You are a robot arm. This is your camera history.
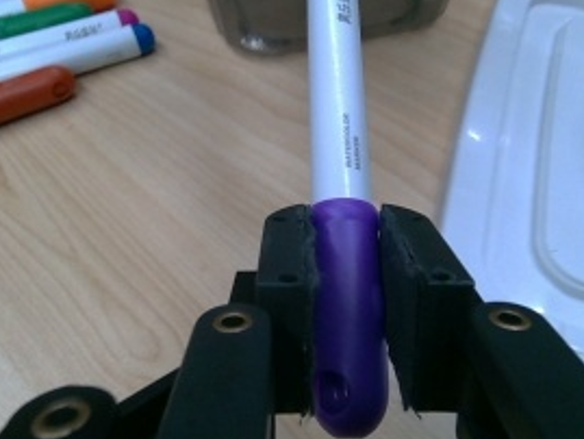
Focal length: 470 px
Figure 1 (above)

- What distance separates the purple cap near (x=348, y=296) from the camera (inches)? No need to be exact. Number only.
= 4
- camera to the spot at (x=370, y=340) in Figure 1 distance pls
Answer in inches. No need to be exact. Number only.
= 3
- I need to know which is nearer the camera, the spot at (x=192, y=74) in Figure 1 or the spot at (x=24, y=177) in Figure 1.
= spot at (x=24, y=177) in Figure 1
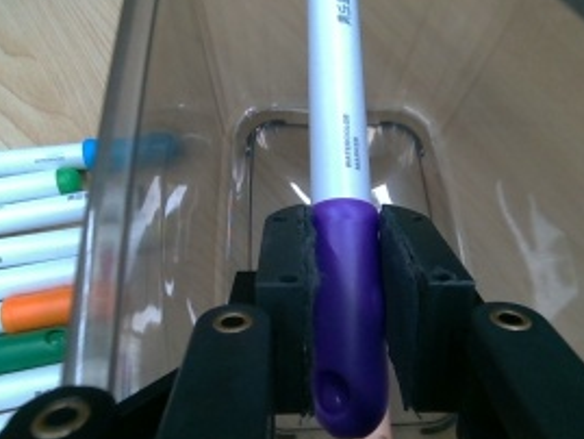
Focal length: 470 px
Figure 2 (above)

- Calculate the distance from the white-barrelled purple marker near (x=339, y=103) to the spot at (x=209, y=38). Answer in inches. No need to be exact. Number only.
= 5
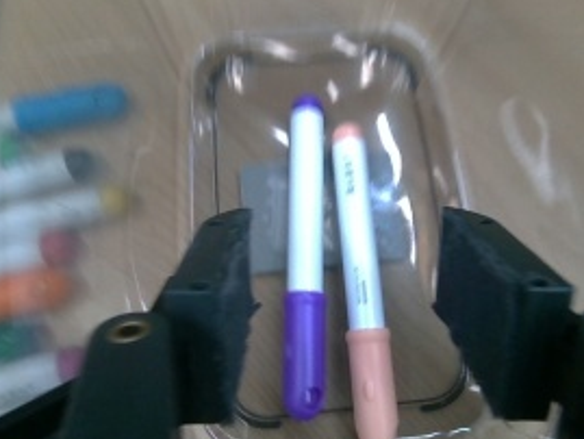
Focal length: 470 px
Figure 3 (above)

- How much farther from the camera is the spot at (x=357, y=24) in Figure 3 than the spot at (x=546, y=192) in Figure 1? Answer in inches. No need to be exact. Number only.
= 2
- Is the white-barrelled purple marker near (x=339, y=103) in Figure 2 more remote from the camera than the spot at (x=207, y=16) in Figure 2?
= No.
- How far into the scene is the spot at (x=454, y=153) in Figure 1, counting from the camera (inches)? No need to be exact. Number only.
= 8
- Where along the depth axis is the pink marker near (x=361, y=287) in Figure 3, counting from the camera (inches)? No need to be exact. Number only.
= 7
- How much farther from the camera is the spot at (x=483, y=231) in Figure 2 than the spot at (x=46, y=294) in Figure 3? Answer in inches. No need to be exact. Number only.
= 2
